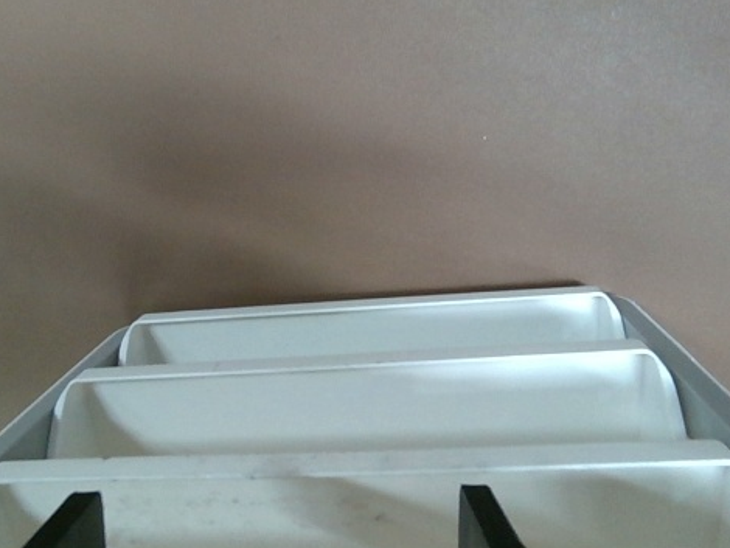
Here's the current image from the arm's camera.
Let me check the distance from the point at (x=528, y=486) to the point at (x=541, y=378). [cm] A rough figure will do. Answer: around 7cm
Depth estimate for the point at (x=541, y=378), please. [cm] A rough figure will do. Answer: around 25cm
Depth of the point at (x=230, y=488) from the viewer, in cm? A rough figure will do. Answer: around 19cm
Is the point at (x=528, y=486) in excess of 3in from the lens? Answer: yes
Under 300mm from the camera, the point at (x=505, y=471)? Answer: yes
